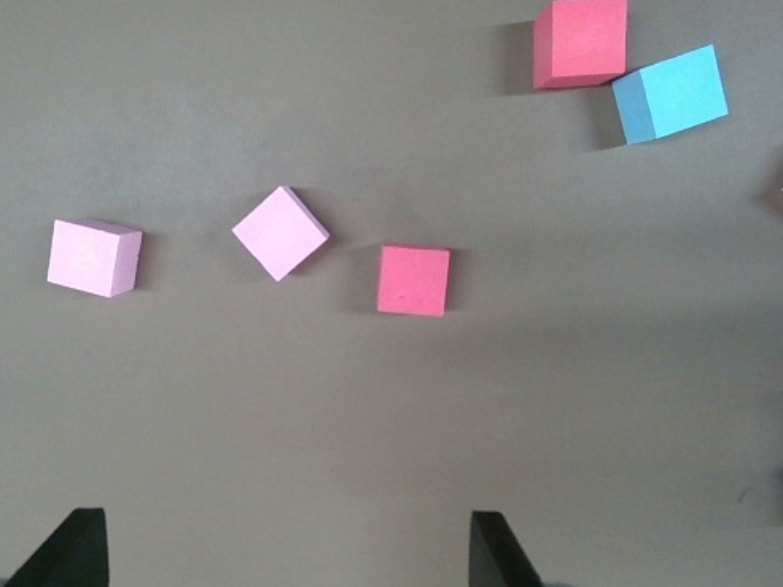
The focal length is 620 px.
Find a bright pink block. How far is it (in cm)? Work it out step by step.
Pixel: (414, 274)
Edges: (410, 314), (416, 247)
Apparent size = √((416 - 410)² + (314 - 247)²) = 67 px
Actual size ≈ 6.0 cm
Depth = focal length · actual size / apparent size = 620 · 6.0 / 67 = 55.5 cm
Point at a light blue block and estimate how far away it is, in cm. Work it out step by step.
Pixel: (673, 96)
Edges: (660, 63), (682, 129)
Apparent size = √((682 - 660)² + (129 - 63)²) = 70 px
Actual size ≈ 5.8 cm
Depth = focal length · actual size / apparent size = 620 · 5.8 / 70 = 51.4 cm
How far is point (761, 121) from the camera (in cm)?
56.7
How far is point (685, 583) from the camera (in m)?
0.66
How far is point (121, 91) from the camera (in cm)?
60.2
